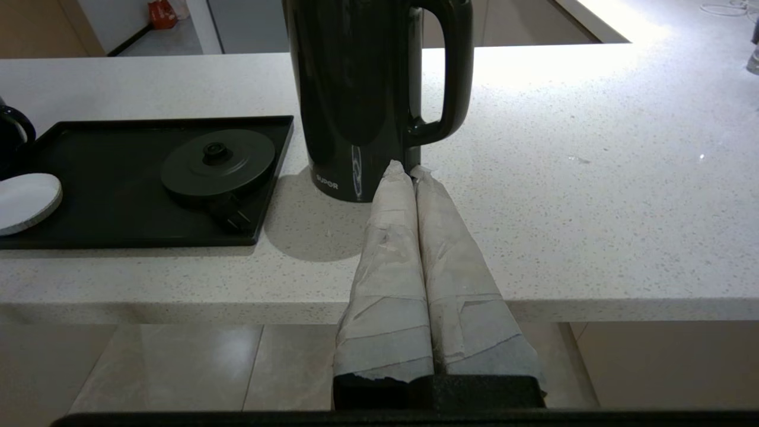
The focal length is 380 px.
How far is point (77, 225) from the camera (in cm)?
42.0
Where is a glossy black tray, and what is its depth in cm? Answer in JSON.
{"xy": [104, 156], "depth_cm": 50.8}
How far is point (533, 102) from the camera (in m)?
0.580
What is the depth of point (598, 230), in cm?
39.2
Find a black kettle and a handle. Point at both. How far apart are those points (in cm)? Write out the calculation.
Black kettle: at (354, 36), depth ≈ 30.9 cm
Handle: at (459, 27), depth ≈ 29.0 cm
Offset in the image plane ≈ 8.2 cm
Depth offset = 30.9 - 29.0 = 1.9 cm
Distance = √(offset in the image plane² + depth offset²) = √(8.2² + 1.9²) = 8.4 cm
